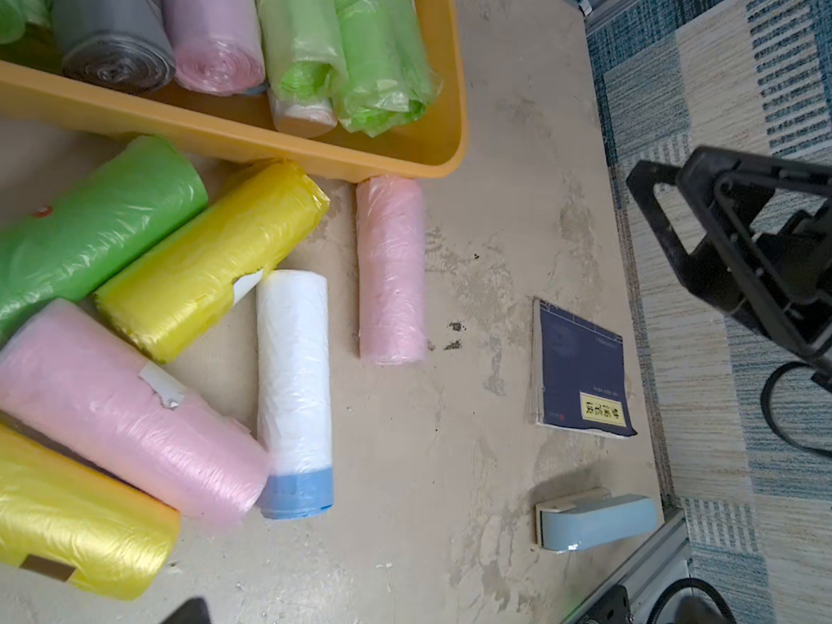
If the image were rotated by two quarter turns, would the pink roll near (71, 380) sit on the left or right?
right
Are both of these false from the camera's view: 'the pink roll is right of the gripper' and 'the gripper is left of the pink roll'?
yes
